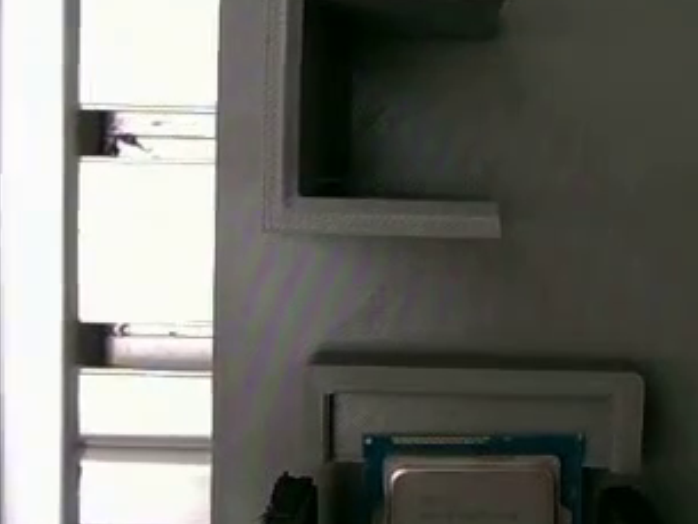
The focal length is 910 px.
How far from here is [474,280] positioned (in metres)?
0.16

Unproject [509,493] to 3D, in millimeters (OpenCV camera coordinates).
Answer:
(27, 39, 152)

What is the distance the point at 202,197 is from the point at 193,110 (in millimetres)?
16

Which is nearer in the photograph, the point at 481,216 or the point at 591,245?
the point at 481,216

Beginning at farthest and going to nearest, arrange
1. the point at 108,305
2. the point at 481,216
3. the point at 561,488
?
the point at 108,305 > the point at 561,488 > the point at 481,216

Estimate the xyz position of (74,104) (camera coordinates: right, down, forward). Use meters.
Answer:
(-0.051, -0.030, 0.173)

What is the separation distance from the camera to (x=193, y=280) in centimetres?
17.4

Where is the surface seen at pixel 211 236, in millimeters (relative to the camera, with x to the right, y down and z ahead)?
(-25, -5, 172)

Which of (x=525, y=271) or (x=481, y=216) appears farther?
(x=525, y=271)

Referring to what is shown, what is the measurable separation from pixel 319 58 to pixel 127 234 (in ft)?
0.19

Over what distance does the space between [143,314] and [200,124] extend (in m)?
0.04

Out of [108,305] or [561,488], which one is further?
[108,305]

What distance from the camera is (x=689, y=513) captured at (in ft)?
0.54

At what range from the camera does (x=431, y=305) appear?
0.16m

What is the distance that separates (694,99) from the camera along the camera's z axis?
0.16 metres

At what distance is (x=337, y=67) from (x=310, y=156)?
24 mm

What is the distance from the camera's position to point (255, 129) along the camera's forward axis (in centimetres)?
16.2

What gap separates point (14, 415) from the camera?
17.9 cm

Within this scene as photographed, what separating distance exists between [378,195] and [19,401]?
80 millimetres

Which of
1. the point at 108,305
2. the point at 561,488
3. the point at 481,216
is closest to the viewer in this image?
the point at 481,216

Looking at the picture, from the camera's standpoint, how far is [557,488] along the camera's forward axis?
0.15 metres

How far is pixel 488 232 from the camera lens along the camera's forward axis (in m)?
0.12
